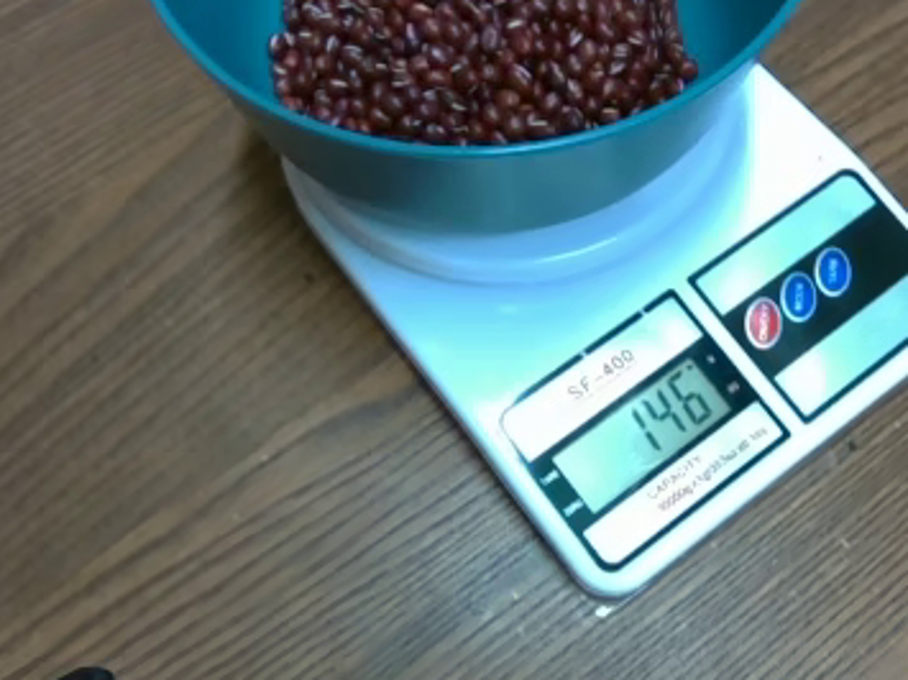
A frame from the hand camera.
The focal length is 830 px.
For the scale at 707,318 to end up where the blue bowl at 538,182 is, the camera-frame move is 0.050 m to the left, 0.023 m up and 0.061 m back.
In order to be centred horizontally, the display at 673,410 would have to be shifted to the left.
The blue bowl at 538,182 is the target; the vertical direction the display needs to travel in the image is up.
